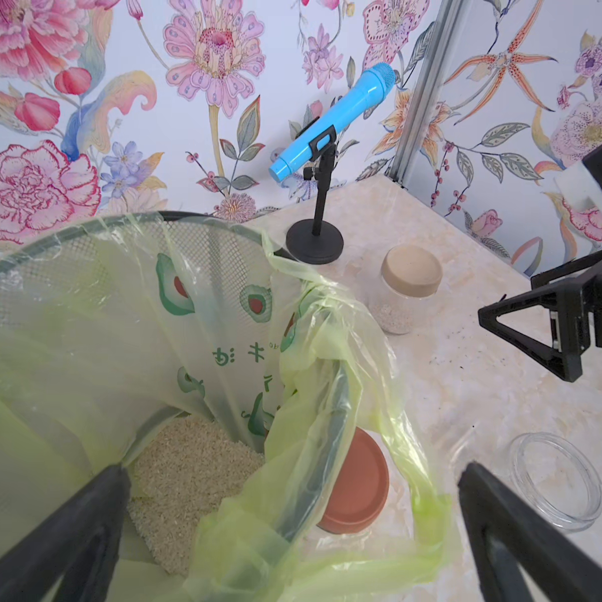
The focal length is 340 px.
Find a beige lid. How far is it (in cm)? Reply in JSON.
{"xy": [412, 272], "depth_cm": 46.6}
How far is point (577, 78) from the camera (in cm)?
55.3
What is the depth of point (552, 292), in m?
0.233
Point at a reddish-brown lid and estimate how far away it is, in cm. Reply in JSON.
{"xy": [358, 496], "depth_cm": 28.8}
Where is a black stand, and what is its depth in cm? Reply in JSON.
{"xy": [315, 241], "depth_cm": 64.3}
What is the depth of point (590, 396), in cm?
50.3
